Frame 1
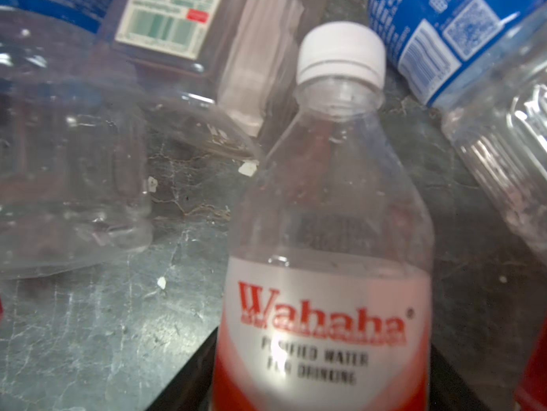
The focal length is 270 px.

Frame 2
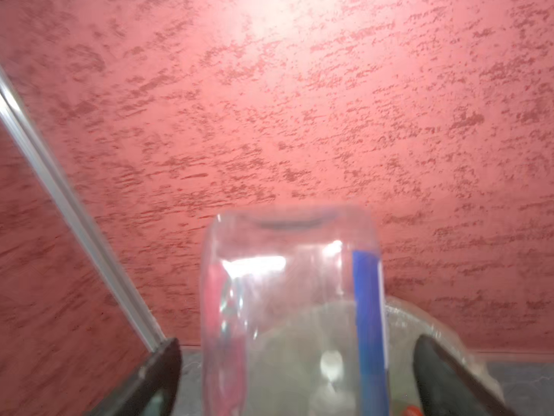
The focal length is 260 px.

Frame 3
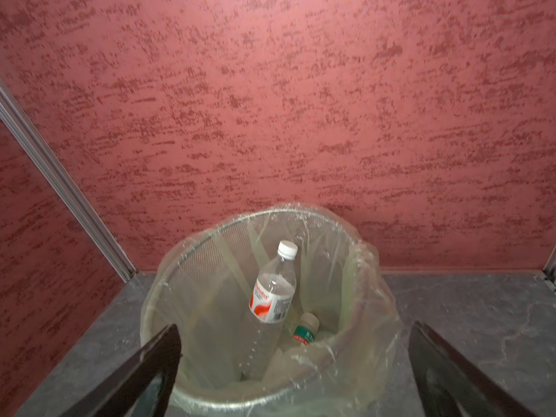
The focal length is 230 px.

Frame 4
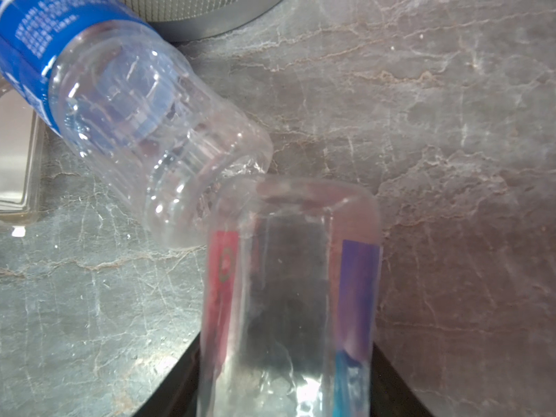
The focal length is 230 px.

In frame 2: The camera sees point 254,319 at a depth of 8.5cm.
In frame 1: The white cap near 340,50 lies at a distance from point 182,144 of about 9.0cm.
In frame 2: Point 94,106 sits 52.6cm from the camera.
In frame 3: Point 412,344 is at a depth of 9.0cm.
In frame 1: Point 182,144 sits 13.9cm from the camera.
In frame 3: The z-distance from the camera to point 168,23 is 41.0cm.
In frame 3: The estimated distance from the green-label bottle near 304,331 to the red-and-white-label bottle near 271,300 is 13.0cm.
